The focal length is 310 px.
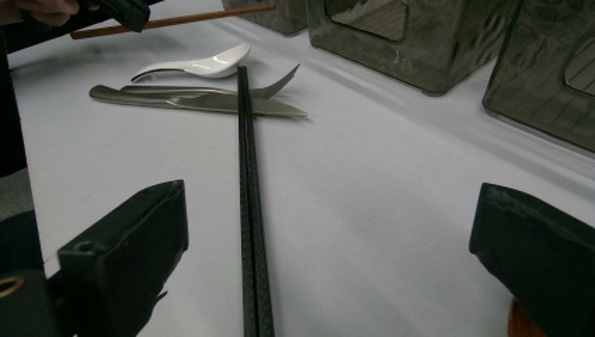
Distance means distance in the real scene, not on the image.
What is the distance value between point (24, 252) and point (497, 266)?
35.2cm

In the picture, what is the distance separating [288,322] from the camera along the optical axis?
13.3cm

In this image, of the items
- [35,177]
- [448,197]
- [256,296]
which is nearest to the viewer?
[256,296]

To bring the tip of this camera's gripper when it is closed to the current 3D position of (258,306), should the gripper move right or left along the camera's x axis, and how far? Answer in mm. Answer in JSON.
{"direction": "left", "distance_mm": 26}

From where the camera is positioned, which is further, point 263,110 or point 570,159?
point 263,110

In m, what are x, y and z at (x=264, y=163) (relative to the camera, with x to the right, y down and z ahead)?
(-0.022, -0.003, 0.203)

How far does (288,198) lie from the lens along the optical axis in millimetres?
179

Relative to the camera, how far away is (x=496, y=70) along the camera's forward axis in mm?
182

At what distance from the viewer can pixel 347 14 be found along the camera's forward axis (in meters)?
0.32

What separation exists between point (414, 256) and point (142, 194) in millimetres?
122

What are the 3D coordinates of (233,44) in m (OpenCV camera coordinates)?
(-0.071, -0.139, 0.340)

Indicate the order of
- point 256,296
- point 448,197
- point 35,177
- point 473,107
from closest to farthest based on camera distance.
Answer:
point 256,296 → point 448,197 → point 473,107 → point 35,177

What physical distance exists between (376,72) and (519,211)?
20.6 centimetres

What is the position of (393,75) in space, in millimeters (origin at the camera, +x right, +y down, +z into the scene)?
(75, -73, 239)

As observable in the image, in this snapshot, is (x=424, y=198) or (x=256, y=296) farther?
(x=424, y=198)

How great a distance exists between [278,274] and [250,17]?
0.33 m

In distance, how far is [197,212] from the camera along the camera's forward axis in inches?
7.21

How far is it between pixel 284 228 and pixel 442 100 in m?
0.15

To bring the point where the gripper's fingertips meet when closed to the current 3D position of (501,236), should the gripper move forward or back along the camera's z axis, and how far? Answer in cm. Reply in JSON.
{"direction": "back", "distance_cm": 3.7}

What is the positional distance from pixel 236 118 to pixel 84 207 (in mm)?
120

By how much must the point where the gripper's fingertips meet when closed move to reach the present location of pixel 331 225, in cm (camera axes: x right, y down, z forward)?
(1.0, 2.4, 5.0)

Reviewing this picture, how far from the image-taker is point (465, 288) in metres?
0.13

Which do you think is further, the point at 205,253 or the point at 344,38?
the point at 344,38

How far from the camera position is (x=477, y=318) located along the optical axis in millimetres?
122

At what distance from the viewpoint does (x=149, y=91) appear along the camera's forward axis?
0.28 meters

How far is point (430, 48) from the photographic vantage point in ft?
0.67

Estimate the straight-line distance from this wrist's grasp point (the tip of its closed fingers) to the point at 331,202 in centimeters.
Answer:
6.2
